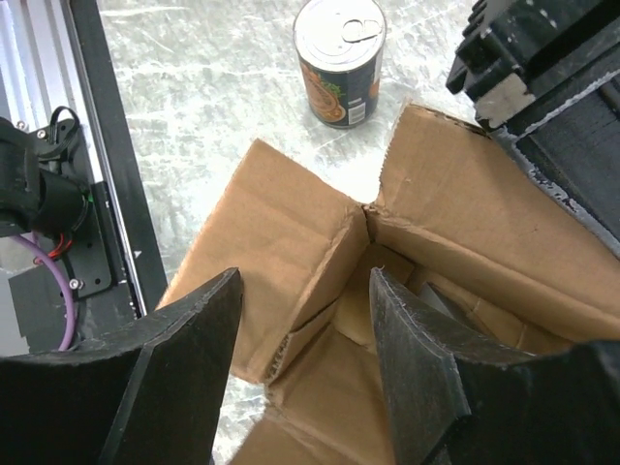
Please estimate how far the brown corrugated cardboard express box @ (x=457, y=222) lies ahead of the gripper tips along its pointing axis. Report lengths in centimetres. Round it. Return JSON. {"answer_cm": 2}
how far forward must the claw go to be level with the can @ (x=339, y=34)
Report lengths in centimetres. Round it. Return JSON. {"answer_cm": 23}
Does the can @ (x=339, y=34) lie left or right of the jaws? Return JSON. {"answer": "right"}
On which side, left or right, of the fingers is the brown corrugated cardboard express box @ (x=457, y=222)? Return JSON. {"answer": "right"}
